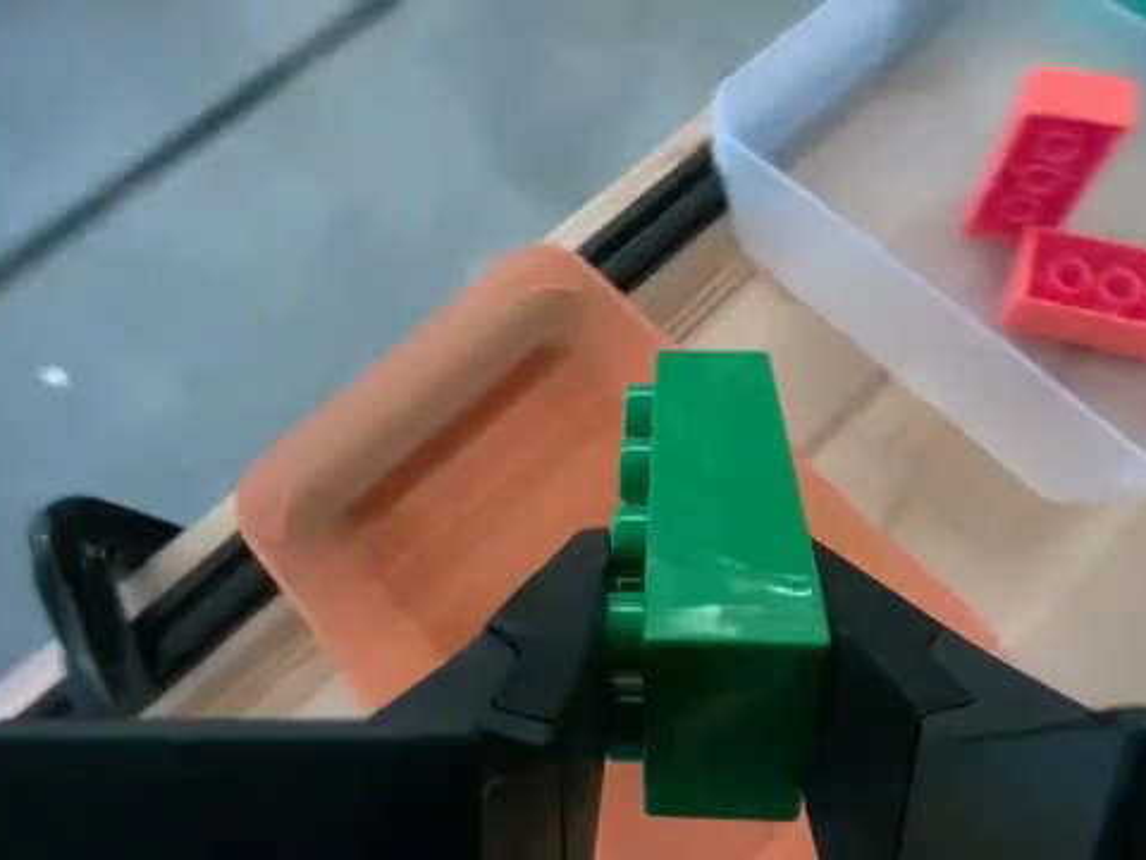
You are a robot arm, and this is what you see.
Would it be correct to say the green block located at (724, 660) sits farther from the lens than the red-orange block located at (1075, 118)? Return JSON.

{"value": "no"}

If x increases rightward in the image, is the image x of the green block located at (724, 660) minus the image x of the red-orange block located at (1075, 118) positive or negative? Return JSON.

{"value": "negative"}

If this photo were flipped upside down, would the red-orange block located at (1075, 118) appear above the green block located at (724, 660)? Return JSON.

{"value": "no"}

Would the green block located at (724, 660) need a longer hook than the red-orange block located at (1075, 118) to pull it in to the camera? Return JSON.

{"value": "no"}

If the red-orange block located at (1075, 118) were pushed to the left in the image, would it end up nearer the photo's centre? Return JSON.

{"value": "yes"}

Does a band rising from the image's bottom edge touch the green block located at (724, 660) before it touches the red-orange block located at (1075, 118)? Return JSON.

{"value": "yes"}

